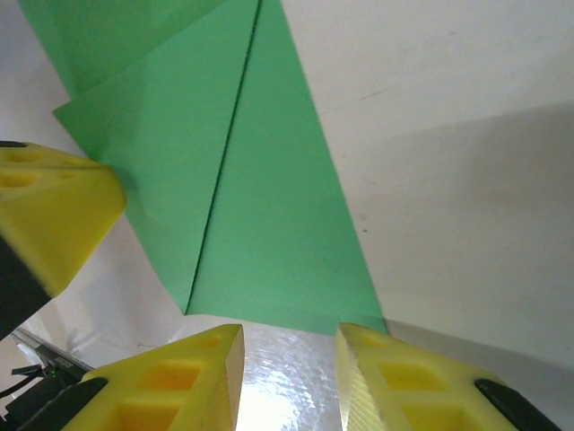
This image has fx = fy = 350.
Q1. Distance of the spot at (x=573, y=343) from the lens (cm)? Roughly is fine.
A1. ~7 cm.

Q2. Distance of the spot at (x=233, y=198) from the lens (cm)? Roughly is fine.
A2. ~11 cm.

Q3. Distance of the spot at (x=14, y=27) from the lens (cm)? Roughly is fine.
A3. ~14 cm.

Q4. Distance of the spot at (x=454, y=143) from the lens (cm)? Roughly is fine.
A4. ~7 cm.

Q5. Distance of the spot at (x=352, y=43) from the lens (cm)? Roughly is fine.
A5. ~7 cm.

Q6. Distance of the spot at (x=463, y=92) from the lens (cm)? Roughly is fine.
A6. ~6 cm.

